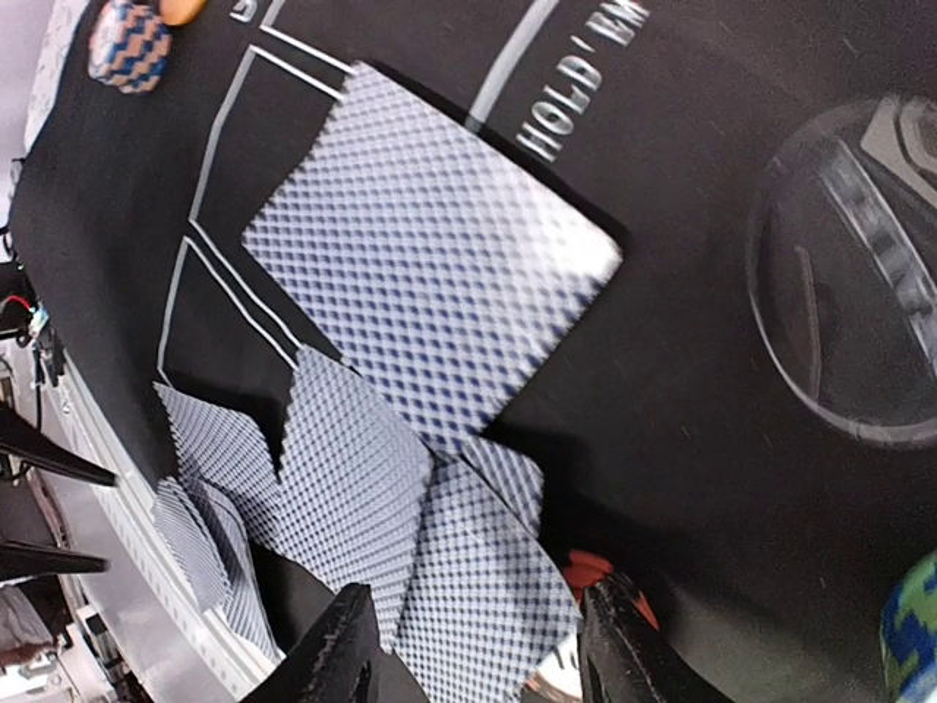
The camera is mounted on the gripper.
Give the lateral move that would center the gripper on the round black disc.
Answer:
About 6.8 cm to the right.
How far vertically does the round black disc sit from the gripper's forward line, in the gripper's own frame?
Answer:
Jog 6.9 cm up.
